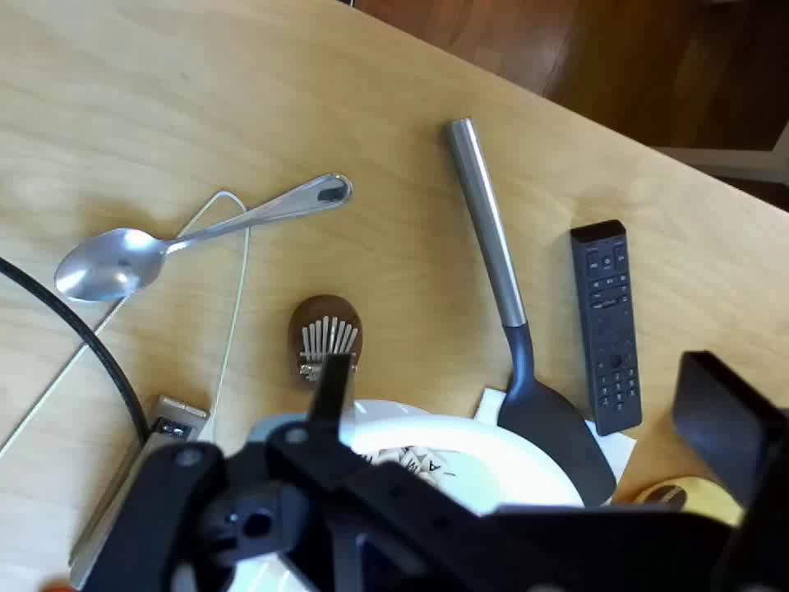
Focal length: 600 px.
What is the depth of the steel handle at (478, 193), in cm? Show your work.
Actual span ≈ 16.4 cm
Opposite edges: (458, 120), (514, 327)
Apparent span = √((514 - 458)² + (327 - 120)²) = 214 px
Distance from the camera = focal length · actual span / apparent span = 600 · 16.4 / 214 = 46.0 cm
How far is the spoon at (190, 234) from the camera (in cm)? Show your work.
Actual span ≈ 19.2 cm
Opposite edges: (57, 287), (342, 176)
Apparent span = √((342 - 57)² + (287 - 176)²) = 306 px
Distance from the camera = focal length · actual span / apparent span = 600 · 19.2 / 306 = 37.6 cm
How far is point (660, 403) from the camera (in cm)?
56.2
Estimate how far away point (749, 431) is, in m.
0.13
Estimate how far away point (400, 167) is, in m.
0.44
